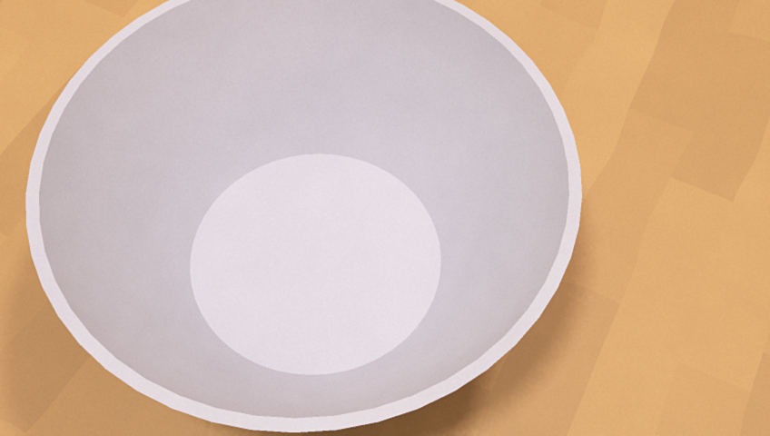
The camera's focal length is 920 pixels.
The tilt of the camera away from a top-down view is 31 deg.
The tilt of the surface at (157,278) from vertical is 33 deg.
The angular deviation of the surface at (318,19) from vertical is 29 deg.
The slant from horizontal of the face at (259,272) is 0 deg.
